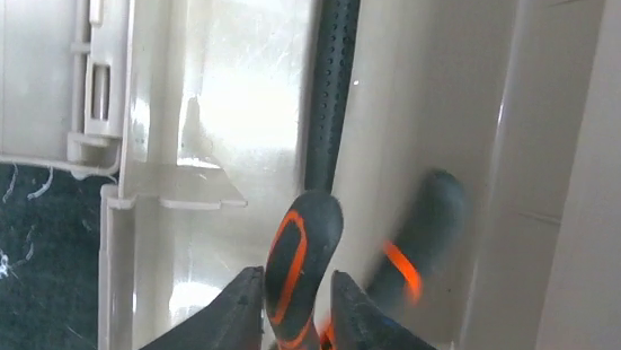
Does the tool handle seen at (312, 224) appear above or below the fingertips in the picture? above
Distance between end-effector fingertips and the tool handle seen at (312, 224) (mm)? about 20 mm
